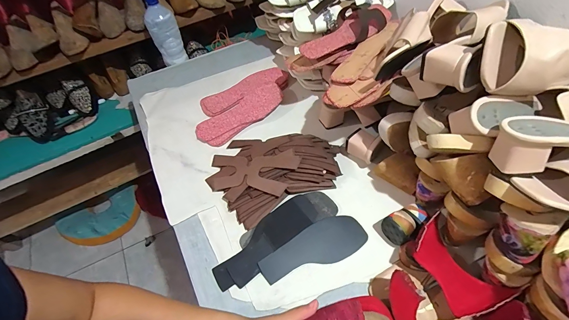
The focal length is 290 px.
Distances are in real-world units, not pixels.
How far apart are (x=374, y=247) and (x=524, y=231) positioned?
23.8 centimetres

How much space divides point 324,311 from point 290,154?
341 mm

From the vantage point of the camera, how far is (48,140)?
956mm

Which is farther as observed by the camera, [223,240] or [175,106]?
[175,106]

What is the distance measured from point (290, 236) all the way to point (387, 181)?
0.240m

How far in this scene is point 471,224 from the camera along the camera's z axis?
0.460 metres

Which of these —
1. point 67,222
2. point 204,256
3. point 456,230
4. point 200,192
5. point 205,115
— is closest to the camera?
point 456,230

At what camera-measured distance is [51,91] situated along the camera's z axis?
100.6 cm

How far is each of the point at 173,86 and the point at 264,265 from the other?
0.589m

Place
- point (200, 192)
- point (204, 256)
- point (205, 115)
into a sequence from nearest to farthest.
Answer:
1. point (204, 256)
2. point (200, 192)
3. point (205, 115)

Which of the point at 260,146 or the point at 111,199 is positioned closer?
the point at 260,146

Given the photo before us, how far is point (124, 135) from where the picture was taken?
3.275 feet

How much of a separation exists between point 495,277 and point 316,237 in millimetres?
291

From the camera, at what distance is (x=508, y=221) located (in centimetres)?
38.0

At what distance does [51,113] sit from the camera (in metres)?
1.009

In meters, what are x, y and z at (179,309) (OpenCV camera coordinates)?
(-0.131, 0.188, 0.363)

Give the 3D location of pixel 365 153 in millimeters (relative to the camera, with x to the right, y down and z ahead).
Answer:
(171, -14, 609)

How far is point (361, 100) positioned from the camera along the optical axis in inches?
21.50

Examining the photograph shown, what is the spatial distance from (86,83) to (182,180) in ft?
2.235

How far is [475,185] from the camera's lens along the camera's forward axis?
0.445m

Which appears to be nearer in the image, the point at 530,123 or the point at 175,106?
the point at 530,123

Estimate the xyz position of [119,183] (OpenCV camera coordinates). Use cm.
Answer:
(-77.9, 10.9, 136.4)

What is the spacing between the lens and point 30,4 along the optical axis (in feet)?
3.015
